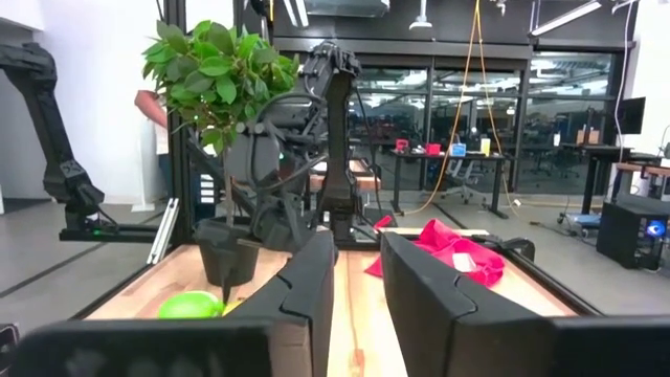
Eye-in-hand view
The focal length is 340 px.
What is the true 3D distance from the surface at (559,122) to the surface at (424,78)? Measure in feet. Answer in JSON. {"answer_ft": 6.5}
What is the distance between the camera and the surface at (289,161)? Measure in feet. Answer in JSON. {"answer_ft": 1.4}
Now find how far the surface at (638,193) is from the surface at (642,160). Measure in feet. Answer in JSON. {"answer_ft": 1.1}
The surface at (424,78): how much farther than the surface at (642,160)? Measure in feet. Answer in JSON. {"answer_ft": 4.9}
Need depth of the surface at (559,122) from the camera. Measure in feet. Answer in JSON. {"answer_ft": 15.6}
